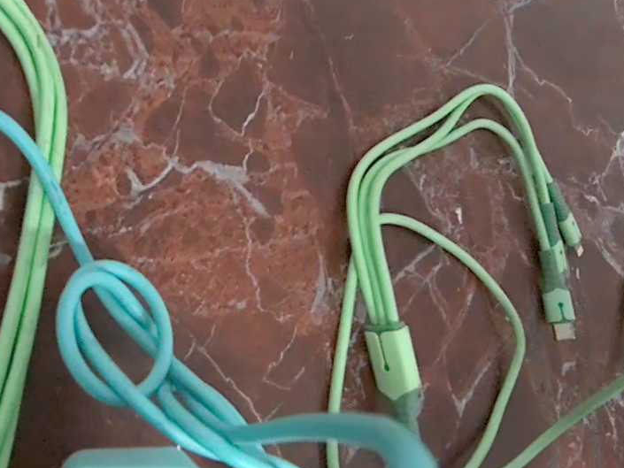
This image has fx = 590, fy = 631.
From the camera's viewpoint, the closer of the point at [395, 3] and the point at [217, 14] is the point at [217, 14].
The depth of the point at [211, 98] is 18.8 centimeters.
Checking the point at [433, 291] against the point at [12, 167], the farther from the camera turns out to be the point at [433, 291].
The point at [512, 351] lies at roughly 29.1 centimeters from the camera.
